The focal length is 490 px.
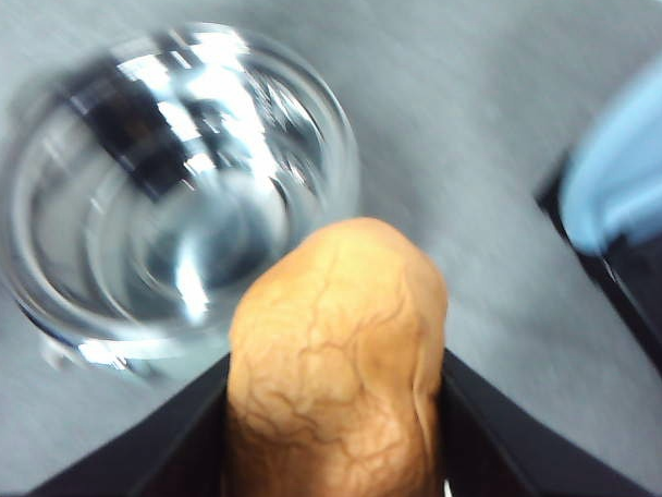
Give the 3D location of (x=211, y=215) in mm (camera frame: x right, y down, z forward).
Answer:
(-100, -28, 413)

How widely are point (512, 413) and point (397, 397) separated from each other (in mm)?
23

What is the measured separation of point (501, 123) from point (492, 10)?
144 mm

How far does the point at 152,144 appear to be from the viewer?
40.9cm

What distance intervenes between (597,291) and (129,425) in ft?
1.30

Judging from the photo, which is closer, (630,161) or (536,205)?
(630,161)

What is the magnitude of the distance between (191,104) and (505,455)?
0.37 meters

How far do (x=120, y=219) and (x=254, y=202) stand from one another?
11.0cm

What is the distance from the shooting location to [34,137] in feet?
1.13

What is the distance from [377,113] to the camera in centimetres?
48.7

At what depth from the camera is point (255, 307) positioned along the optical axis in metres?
0.10

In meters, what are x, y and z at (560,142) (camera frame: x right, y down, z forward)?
(0.216, -0.100, 0.465)

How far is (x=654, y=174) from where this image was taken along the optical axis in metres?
0.38

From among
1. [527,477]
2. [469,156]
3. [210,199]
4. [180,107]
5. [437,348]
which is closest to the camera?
[527,477]

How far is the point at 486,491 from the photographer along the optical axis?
8.5 cm

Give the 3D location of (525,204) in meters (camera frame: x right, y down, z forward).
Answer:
(0.175, -0.040, 0.444)

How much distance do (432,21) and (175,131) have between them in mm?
302

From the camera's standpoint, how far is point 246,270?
0.39m

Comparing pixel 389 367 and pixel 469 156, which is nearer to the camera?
pixel 389 367

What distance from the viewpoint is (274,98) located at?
1.175ft

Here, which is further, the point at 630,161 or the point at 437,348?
the point at 630,161

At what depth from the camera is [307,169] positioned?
1.242 feet

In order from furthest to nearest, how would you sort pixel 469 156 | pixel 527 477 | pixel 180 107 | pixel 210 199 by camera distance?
pixel 469 156 → pixel 210 199 → pixel 180 107 → pixel 527 477
